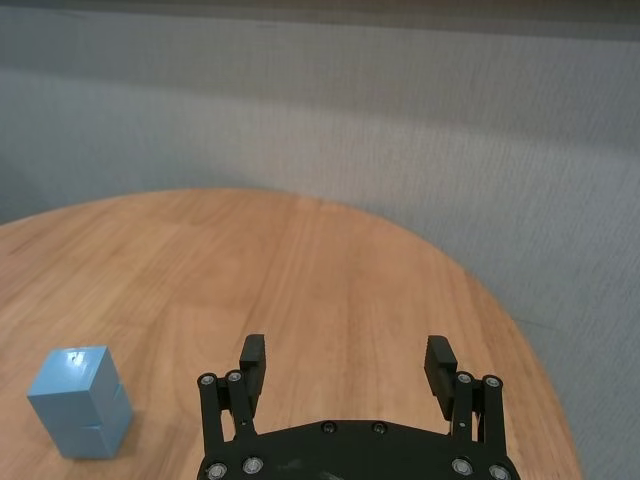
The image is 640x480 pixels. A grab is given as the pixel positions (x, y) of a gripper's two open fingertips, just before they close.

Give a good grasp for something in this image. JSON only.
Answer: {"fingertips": [[31, 455], [136, 369]]}

